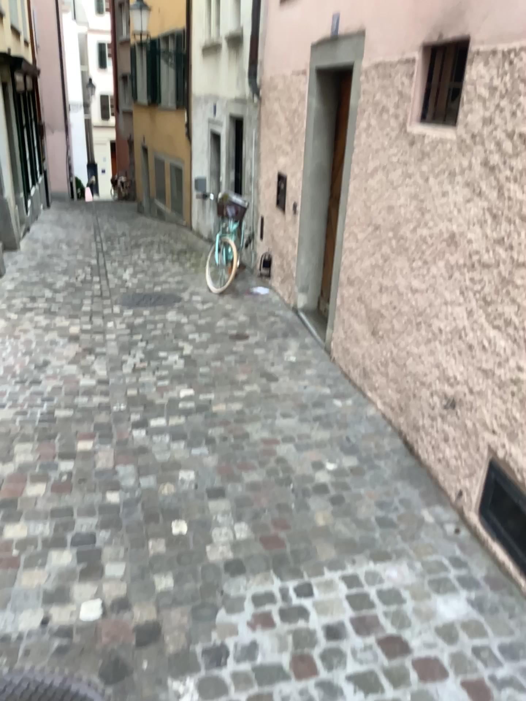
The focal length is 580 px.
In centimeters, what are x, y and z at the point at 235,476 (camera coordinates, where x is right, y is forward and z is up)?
(-13, 288, -67)

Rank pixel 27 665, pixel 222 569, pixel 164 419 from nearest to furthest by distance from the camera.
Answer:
pixel 27 665 → pixel 222 569 → pixel 164 419

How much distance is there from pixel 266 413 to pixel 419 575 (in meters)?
1.56

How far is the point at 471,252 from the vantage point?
2.44 m

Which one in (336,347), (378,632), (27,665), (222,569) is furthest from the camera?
(336,347)

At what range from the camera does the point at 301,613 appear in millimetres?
2047

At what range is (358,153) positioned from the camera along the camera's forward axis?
12.3 feet

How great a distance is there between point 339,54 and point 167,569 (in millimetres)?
3740

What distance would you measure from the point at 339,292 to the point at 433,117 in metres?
1.51

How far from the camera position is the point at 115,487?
2768mm

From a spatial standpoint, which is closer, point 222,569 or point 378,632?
point 378,632

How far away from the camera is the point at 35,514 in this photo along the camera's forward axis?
2.51 metres

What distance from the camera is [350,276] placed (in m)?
3.99

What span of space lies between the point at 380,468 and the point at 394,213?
1.39 m

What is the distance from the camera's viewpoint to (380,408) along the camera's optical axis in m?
3.41

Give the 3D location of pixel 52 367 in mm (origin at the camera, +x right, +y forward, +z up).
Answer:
(-1565, 4301, -180)

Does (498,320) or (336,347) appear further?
(336,347)

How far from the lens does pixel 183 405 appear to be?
12.2 ft

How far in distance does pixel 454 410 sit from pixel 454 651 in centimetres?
98

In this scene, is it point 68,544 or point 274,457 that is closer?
point 68,544

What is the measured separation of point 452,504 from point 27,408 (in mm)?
2549

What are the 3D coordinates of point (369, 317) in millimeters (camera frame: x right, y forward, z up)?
(671, 3586, 157)

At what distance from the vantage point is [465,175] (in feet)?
8.02
